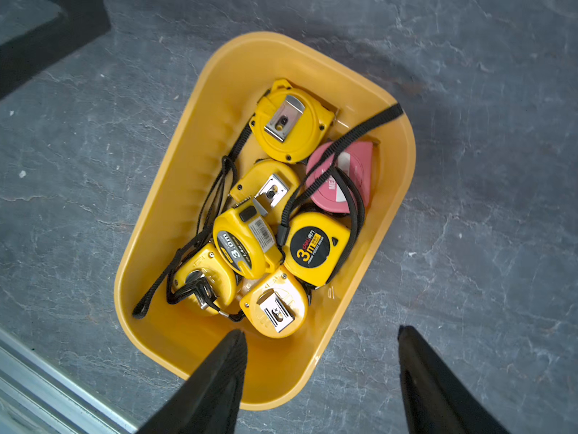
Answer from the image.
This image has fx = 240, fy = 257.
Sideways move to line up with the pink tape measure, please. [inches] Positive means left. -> -1
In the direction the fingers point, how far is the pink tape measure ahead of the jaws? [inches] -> 6
